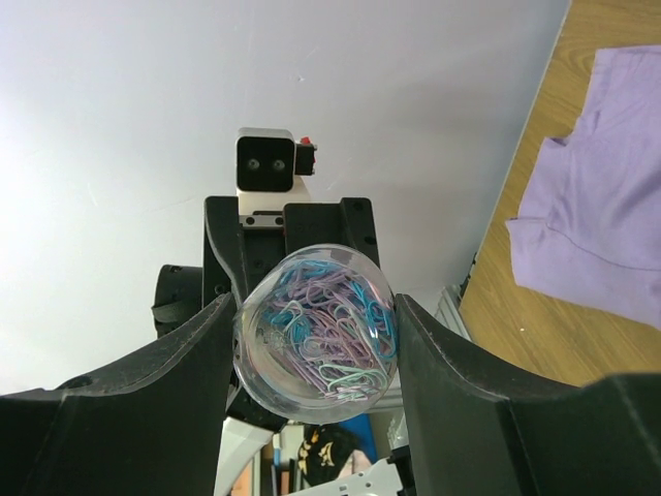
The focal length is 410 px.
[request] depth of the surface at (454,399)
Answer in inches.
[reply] 2.8 inches
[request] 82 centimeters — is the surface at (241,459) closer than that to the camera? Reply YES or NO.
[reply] YES
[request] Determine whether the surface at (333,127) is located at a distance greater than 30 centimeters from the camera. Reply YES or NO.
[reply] YES
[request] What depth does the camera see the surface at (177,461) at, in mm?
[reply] 83 millimeters
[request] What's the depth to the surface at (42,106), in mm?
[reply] 425 millimeters
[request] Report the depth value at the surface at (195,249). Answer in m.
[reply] 0.571 meters
